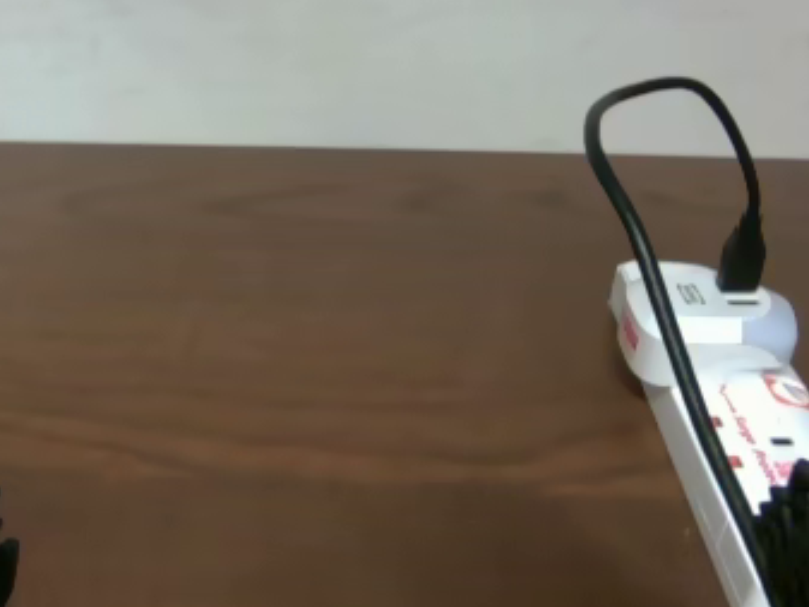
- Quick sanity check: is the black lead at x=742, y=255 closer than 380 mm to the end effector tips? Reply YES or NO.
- YES
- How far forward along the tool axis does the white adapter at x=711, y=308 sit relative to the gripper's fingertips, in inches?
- 8.6 in forward.
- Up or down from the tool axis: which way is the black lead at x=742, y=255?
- Down.
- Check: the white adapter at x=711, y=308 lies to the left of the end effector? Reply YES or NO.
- NO
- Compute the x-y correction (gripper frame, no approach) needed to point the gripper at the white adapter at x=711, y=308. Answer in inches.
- 5.7 in right, 3.2 in down.
